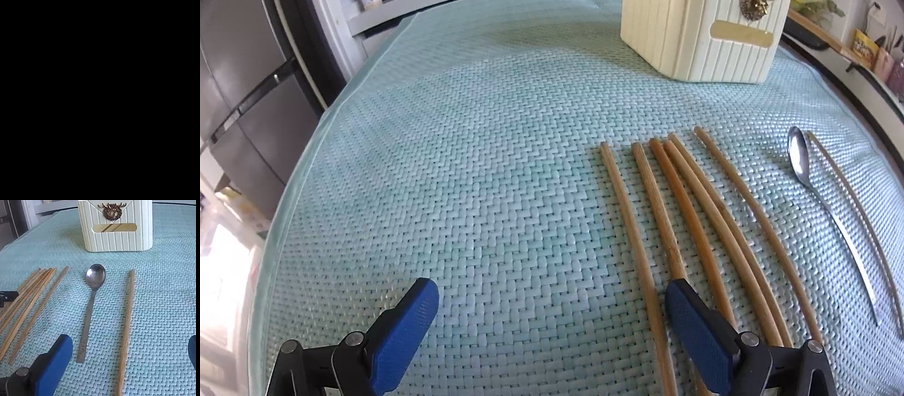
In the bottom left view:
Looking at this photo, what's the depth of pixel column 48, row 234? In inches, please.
23.0 in.
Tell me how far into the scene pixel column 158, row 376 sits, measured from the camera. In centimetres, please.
16.4 cm.
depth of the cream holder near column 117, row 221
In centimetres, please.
33.5 cm.
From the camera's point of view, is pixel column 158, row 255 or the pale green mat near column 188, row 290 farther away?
Pixel column 158, row 255.
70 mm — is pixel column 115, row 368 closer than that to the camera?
No.
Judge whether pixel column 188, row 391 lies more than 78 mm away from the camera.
Yes.
